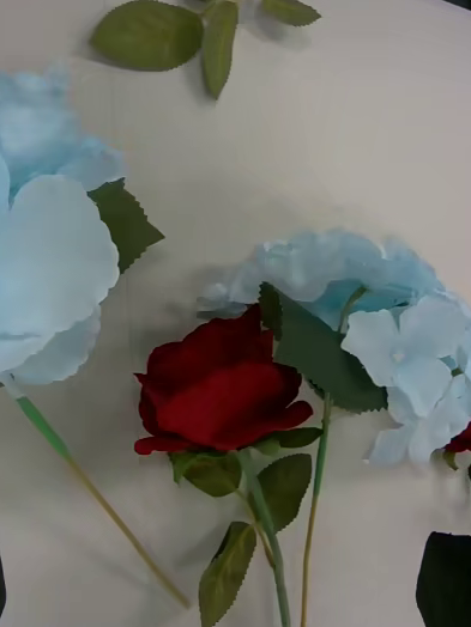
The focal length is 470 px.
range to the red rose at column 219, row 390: 0.21 meters
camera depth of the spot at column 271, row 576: 0.29 meters
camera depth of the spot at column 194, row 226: 0.29 meters
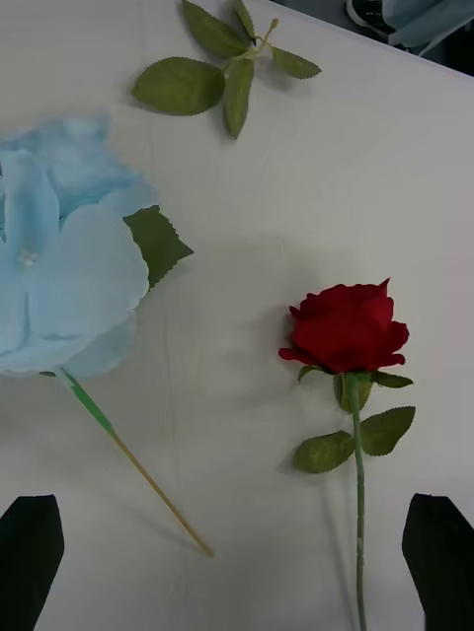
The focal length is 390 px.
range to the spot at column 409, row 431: 0.36 meters
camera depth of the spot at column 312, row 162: 0.33 meters
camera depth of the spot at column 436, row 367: 0.39 meters
